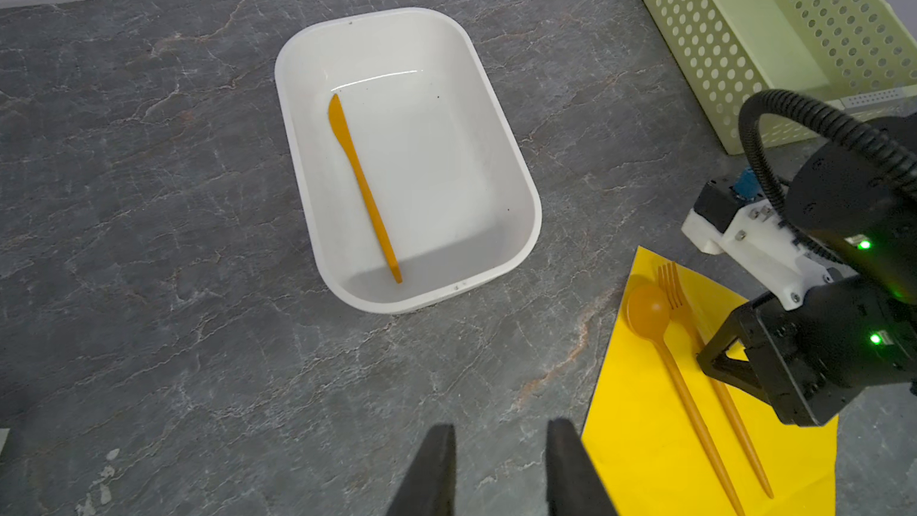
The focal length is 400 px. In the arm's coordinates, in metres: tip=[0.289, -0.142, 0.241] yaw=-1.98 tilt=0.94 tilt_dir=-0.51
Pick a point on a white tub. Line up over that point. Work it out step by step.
White tub: pixel (440, 162)
Where the gripper would land: (447, 441)
Error right in the picture ≈ -0.017 m
Error up in the picture ≈ 0.218 m
Picture right, in the arm's axes = (cos(yaw), sin(yaw)) = (cos(-1.98), sin(-1.98)) = (-0.398, -0.917)
Picture up, in the arm's axes = (-sin(yaw), cos(yaw)) = (0.917, -0.398)
Move = error right × picture right + error up × picture up = -0.017 × (-0.398, -0.917) + 0.218 × (0.917, -0.398) = (0.207, -0.071) m
New position = tip + move = (0.289, -0.142) + (0.207, -0.071) = (0.496, -0.213) m
Distance to move = √(0.207² + (-0.071)²) = 0.219 m
Already lined up (within 0.02 m)? 0.219 ≥ 0.02, so no
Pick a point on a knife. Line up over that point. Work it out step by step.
Knife: pixel (363, 188)
Where the gripper would land: (447, 441)
Error right in the picture ≈ -0.084 m
Error up in the picture ≈ 0.186 m
Picture right, in the arm's axes = (cos(yaw), sin(yaw)) = (cos(-1.98), sin(-1.98)) = (-0.398, -0.917)
Picture up, in the arm's axes = (-sin(yaw), cos(yaw)) = (0.917, -0.398)
Move = error right × picture right + error up × picture up = -0.084 × (-0.398, -0.917) + 0.186 × (0.917, -0.398) = (0.204, 0.003) m
New position = tip + move = (0.289, -0.142) + (0.204, 0.003) = (0.493, -0.139) m
Distance to move = √(0.204² + 0.003²) = 0.204 m
Already lined up (within 0.02 m)? 0.204 ≥ 0.02, so no
